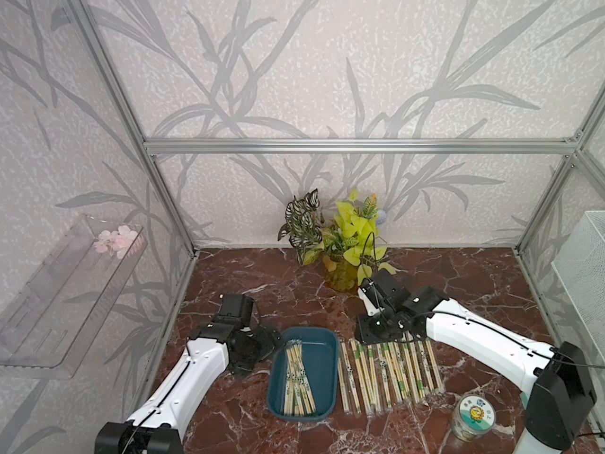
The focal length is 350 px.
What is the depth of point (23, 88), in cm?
62.6
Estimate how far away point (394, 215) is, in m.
1.181
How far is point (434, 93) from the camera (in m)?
0.878
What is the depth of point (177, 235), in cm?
117.4
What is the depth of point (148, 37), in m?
0.776
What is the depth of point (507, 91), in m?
0.874
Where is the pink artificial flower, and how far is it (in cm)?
(123, 242), 77.3 cm
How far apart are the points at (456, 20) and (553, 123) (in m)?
0.392
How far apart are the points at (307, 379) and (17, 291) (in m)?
0.614
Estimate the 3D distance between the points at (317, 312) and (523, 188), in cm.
75.4
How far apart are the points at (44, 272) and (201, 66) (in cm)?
56.6
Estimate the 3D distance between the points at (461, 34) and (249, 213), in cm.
76.5
